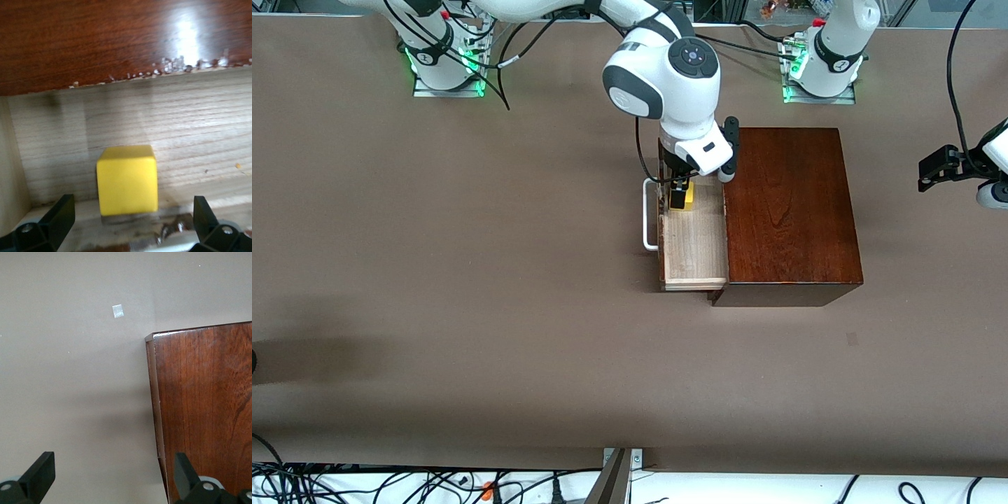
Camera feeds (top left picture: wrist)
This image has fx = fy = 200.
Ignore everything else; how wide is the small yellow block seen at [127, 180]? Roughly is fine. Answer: 5 cm
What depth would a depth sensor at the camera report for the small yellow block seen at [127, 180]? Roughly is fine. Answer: 17 cm
